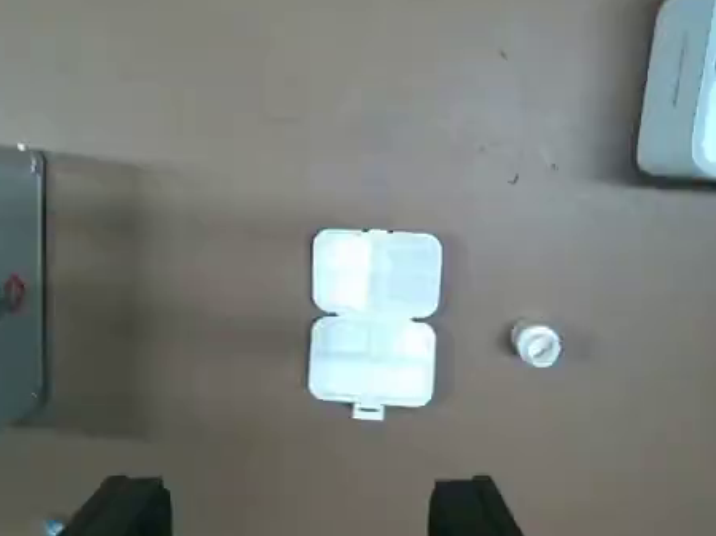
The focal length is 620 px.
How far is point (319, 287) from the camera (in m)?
0.543
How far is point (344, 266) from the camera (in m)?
0.538
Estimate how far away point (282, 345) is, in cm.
57.3
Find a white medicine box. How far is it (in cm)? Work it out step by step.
Location: (376, 279)
Endpoints: (372, 419), (378, 231)
Span in pixels = √((378 − 372)² + (419 − 231)²) = 188 px
Physical span ≈ 16.3 cm
Distance from the camera = focal length × physical span / span in pixels = 620 × 16.3 / 188 = 53.8 cm
